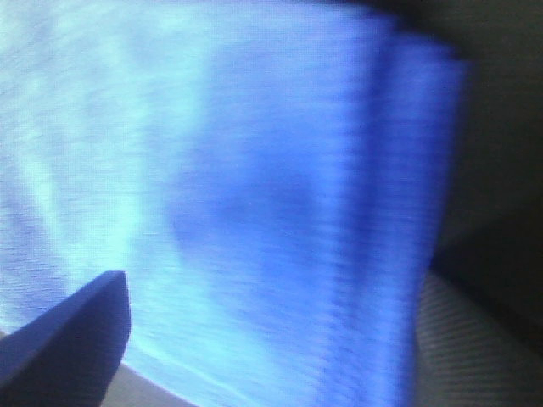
camera depth of the surface at (x=198, y=103) (cm) = 11.4
depth of the towel near (x=255, y=195) (cm) = 11.6
the surface at (x=221, y=245) distance to camera (cm) = 12.9
